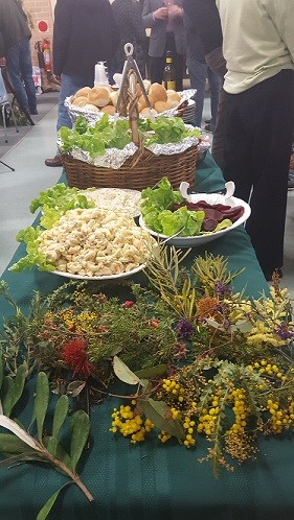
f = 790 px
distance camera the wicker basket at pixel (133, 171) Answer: Somewhere near 3.08 m.
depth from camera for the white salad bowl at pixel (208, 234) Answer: I'd estimate 2.82 m.
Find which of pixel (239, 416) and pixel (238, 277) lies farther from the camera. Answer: Pixel (238, 277) lies farther out.
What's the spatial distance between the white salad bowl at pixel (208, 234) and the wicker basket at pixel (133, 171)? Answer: About 0.46 m.
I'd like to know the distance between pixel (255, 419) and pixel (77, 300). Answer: approx 0.70 m
